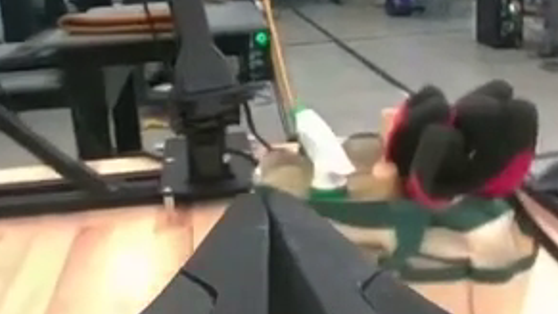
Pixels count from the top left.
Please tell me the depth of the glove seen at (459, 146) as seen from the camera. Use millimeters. 378 millimeters
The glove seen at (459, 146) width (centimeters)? 6.1 centimeters
